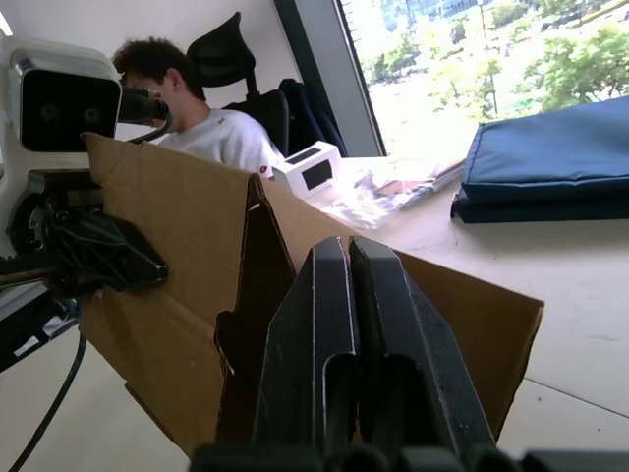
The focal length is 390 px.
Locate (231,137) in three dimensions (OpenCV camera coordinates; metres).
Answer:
(-0.207, -0.236, 0.934)

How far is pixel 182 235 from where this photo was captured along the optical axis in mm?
129

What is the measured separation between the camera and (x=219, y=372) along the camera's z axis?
11.1cm

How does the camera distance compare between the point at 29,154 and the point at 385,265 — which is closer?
the point at 385,265

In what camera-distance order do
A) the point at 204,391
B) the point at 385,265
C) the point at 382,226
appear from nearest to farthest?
the point at 385,265, the point at 204,391, the point at 382,226

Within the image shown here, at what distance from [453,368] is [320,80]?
105.1cm

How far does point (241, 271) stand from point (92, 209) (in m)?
0.11

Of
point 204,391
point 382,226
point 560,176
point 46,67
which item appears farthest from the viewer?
point 382,226

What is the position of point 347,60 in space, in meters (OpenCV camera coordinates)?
(0.086, -0.478, 1.052)

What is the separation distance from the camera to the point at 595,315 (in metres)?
0.27

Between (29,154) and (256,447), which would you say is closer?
(256,447)

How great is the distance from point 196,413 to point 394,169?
1.712 feet

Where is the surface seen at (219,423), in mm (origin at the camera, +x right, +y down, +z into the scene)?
(-29, 56, 112)

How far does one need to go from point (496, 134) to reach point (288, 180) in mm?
339

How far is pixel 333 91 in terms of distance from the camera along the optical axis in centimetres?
104.0

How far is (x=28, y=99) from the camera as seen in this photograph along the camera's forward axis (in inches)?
6.48

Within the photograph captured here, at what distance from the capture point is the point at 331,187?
714 millimetres

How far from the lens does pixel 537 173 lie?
39.2cm

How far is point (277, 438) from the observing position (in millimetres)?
57

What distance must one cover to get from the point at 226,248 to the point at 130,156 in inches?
2.89

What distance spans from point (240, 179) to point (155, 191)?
0.172 feet

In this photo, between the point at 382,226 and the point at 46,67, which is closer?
the point at 46,67

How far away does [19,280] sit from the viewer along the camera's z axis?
6.53 inches
